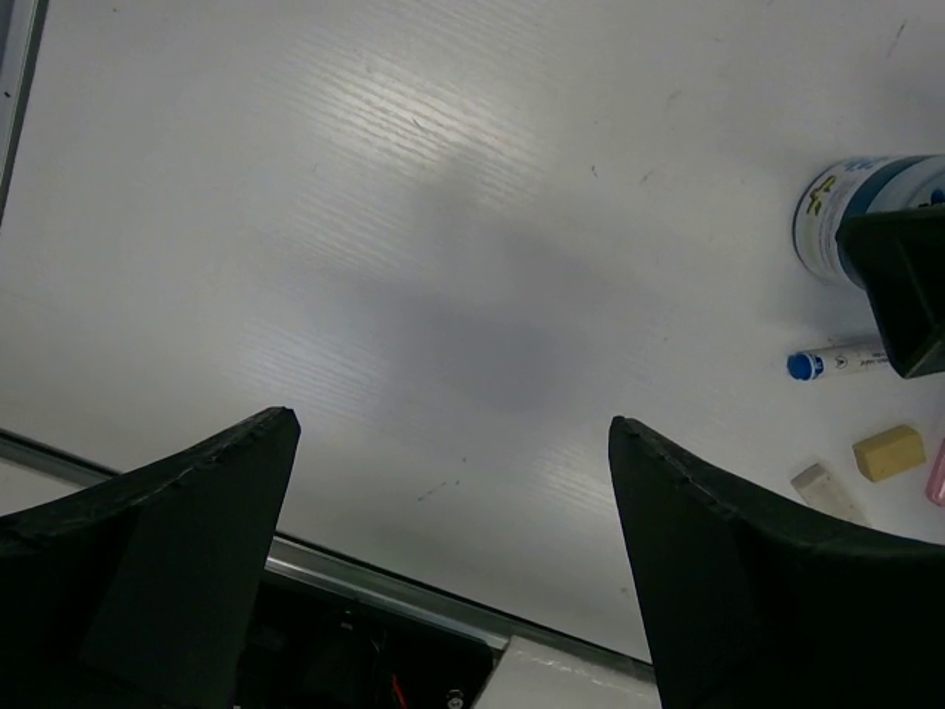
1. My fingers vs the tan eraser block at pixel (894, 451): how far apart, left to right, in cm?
right by 24.9 cm
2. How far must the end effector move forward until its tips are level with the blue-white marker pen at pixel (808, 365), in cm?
about 11.6 cm
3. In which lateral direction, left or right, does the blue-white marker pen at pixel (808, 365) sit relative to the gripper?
right
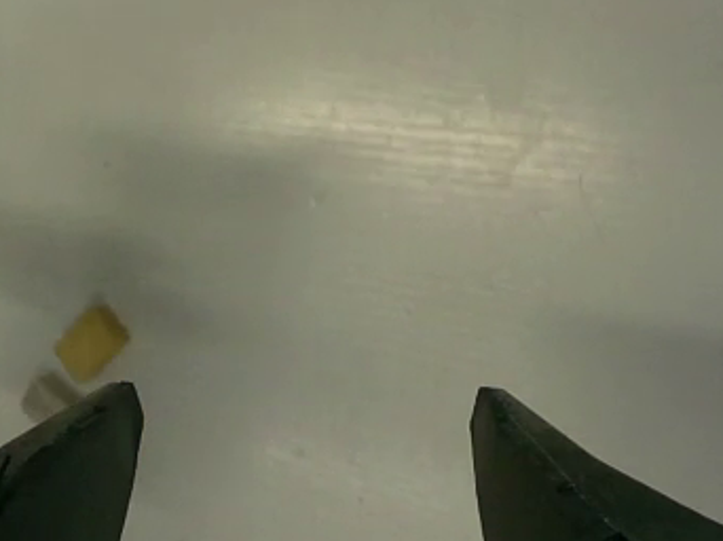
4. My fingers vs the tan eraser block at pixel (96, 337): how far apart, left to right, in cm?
left by 10.4 cm
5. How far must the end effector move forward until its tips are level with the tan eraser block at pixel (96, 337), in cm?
about 15.0 cm
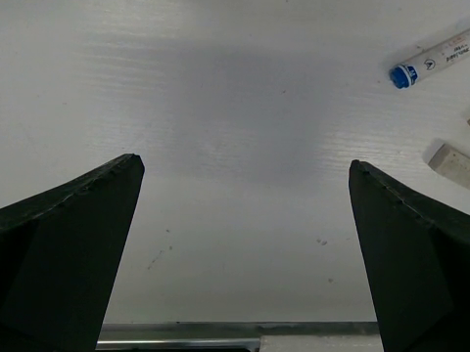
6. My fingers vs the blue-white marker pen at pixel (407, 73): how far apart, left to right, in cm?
right by 10.0 cm
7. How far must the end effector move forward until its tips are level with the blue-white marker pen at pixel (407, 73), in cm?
about 9.8 cm
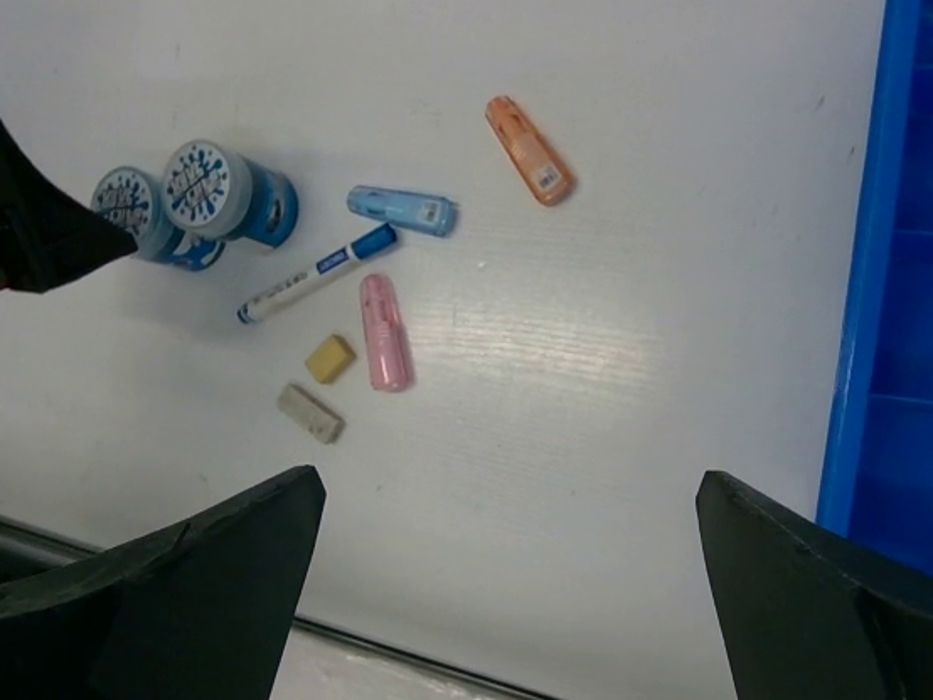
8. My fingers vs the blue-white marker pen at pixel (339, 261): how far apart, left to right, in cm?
left by 13.7 cm
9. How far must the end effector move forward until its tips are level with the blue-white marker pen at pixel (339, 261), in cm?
about 30.4 cm
